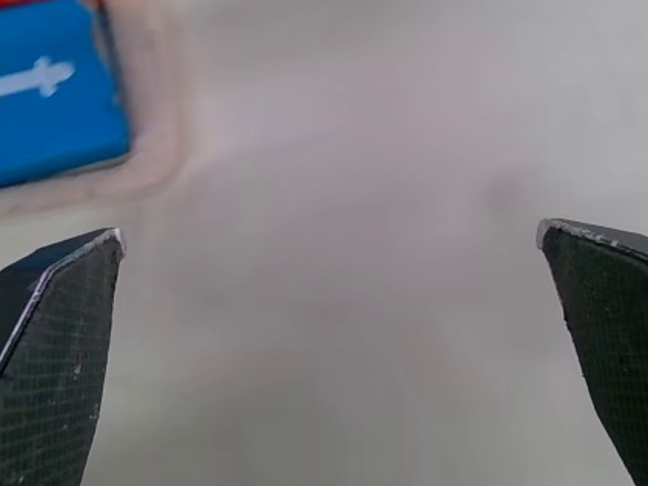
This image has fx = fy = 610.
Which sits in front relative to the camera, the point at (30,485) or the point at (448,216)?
Comparing the point at (30,485) with the point at (448,216), the nearer to the camera is the point at (30,485).
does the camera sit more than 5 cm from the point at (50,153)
Yes.
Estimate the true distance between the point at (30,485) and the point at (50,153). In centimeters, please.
The actual distance between the point at (30,485) and the point at (50,153) is close to 6.0 cm.
